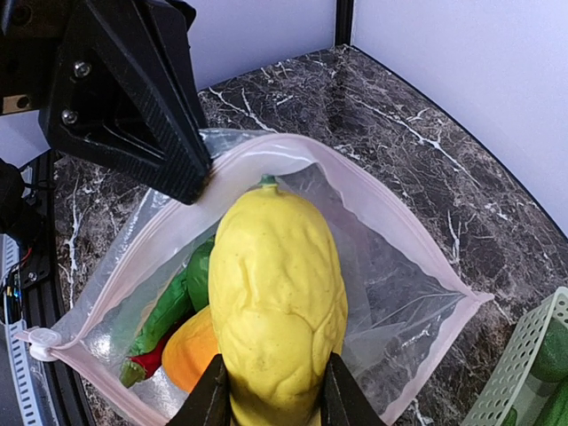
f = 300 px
1. Give the 3D distance separating point (504, 114) and point (274, 101). Report lengths in inches.
Just about 16.2 inches.
2. Give the 3D distance separating point (339, 290) and point (507, 218). Report lengths in inches.
Just about 16.8 inches.
3. Give the 3D distance separating point (66, 282) and point (243, 67). Report lengths in inches.
Just about 21.1 inches.
4. From where this photo was taken, how far away is point (496, 268)? Report lengths in inches.
Its depth is about 12.9 inches.
5. Depth of point (339, 290) from the viewer? Report lengths in inches.
It's roughly 3.5 inches from the lens.
6. Relative to the camera, is point (243, 67) farther off than point (66, 282)? Yes or no?
yes
